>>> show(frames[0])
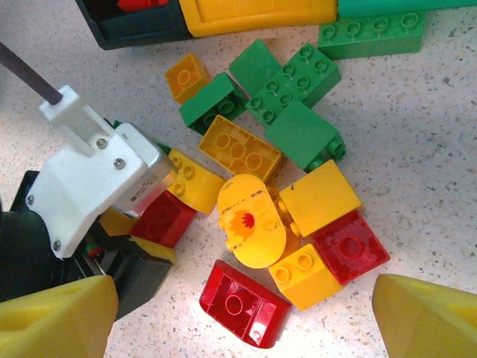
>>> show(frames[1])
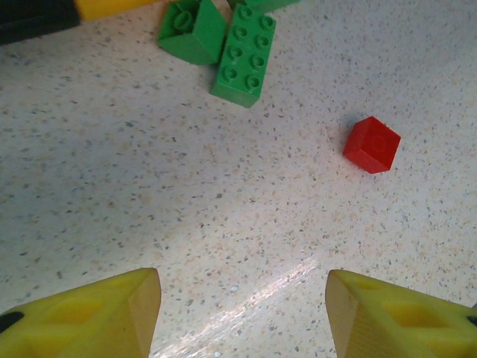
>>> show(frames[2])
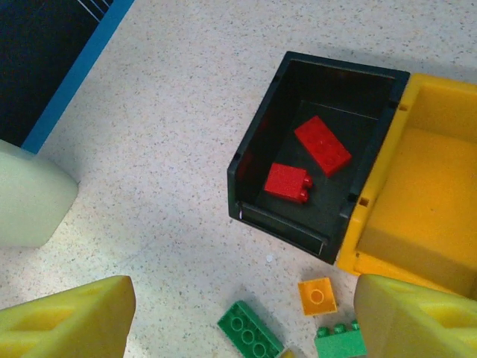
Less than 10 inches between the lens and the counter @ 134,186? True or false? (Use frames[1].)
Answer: True
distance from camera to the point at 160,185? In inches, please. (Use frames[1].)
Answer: 7.4 inches
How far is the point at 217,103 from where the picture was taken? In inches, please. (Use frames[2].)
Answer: 16.2 inches
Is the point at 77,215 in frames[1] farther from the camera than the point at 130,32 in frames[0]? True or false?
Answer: False
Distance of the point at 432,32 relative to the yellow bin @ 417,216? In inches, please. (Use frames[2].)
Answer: 8.7 inches
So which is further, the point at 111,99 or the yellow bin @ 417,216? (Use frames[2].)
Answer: The point at 111,99
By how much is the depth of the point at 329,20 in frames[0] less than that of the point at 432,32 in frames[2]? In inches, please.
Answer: 5.6 inches
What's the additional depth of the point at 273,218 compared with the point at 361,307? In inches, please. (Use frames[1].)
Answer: 5.6 inches
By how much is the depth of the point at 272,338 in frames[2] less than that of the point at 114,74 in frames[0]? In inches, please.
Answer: 1.8 inches
